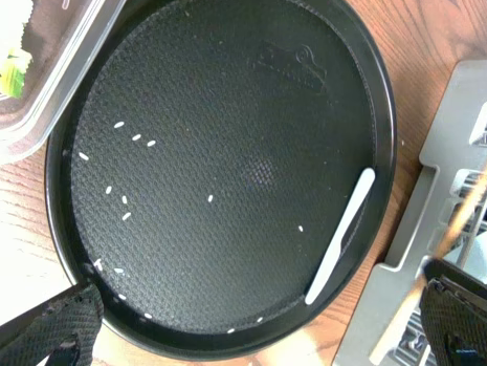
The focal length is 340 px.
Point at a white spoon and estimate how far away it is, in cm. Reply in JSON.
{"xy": [340, 235], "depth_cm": 40.4}
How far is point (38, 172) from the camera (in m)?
0.23
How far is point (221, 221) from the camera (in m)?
0.31
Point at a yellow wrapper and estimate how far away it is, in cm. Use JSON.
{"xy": [15, 73], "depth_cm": 18.4}
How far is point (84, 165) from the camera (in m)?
0.24
